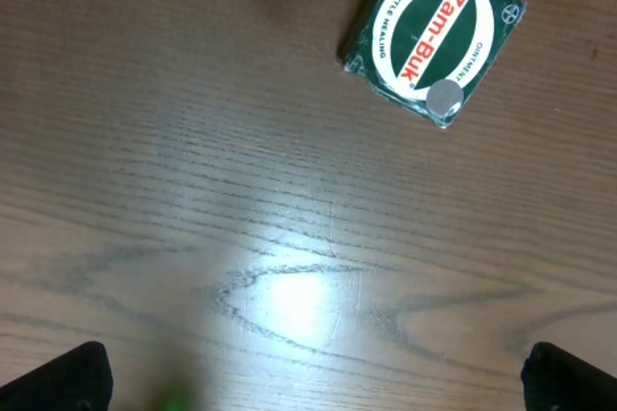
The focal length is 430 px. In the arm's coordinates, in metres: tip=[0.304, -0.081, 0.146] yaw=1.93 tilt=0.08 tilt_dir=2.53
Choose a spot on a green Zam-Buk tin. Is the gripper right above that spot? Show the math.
Green Zam-Buk tin: pixel (440, 21)
Where the gripper would land: (295, 162)
Error right in the image ≈ 0.063 m
Error up in the image ≈ 0.072 m
Image right, in the arm's axes = (cos(yaw), sin(yaw)) = (cos(1.93), sin(1.93)) = (-0.352, 0.936)
Image up, in the arm's axes = (-sin(yaw), cos(yaw)) = (-0.936, -0.352)
Move = error right * image right + error up * image up = 0.063 * (-0.352, 0.936) + 0.072 * (-0.936, -0.352) = (-0.090, 0.034) m
New position = tip + move = (0.304, -0.081) + (-0.090, 0.034) = (0.214, -0.047) m
Distance to move = sqrt((-0.090)^2 + 0.034^2) = 0.096 m
Lined up (within 0.02 m)? 0.096 >= 0.02, so no
